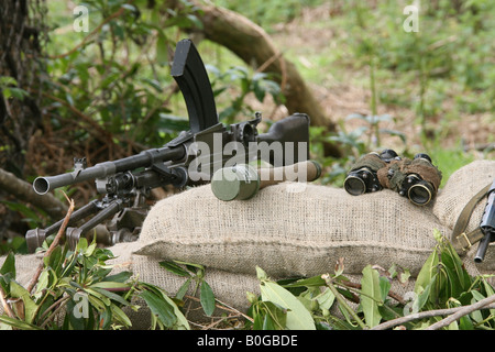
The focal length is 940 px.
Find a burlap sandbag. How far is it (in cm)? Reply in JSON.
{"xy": [289, 230], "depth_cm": 166.0}
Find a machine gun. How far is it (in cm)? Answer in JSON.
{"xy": [173, 158], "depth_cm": 189.5}
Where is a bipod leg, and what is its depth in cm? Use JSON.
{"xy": [42, 233], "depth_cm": 182.0}
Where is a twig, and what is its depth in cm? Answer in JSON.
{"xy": [53, 243], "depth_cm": 153.9}
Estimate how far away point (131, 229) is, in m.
1.89
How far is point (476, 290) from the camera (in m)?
1.55
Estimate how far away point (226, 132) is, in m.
2.02
